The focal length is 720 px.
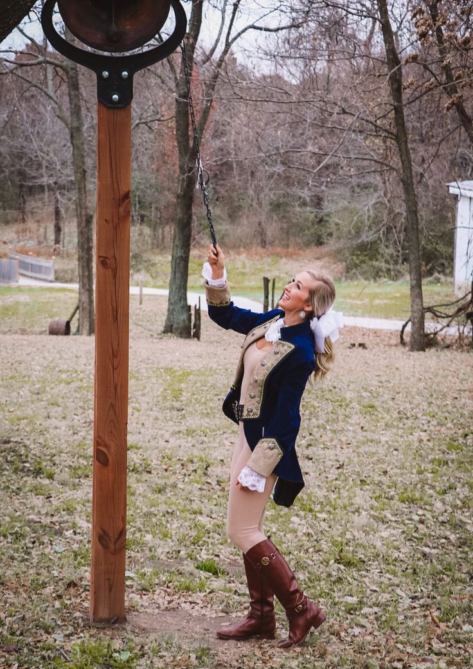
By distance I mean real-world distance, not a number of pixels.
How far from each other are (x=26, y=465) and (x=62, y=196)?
37.9 m

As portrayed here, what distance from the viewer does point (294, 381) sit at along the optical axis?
11.9 ft

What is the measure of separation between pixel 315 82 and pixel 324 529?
39.3ft

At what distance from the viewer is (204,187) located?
3.83 meters

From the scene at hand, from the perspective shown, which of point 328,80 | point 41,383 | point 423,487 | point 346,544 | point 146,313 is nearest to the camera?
point 346,544

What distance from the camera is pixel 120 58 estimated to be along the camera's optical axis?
11.4 ft

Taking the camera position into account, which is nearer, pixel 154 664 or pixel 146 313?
pixel 154 664

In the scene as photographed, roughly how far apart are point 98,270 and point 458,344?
13.9 m

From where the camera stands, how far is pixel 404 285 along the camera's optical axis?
29438mm

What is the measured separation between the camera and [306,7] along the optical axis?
1330cm

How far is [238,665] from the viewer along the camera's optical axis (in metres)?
3.56

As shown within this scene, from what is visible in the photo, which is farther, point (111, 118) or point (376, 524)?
point (376, 524)

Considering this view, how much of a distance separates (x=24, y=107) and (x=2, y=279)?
25.7 feet

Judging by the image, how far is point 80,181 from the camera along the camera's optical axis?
1781 cm

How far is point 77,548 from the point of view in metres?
4.96

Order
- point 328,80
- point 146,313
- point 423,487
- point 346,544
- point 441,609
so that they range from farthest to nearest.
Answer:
1. point 146,313
2. point 328,80
3. point 423,487
4. point 346,544
5. point 441,609

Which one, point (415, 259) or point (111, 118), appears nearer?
point (111, 118)

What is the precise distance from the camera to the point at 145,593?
4469mm

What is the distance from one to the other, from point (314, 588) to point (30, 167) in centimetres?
4307

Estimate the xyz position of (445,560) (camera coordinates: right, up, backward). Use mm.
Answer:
(1528, -1657, -5266)

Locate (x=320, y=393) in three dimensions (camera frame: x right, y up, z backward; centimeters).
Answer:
(127, -90, -1090)

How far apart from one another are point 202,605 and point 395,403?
6456 mm

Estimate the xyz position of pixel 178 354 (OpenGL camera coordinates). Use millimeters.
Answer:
(-1177, -403, -14547)
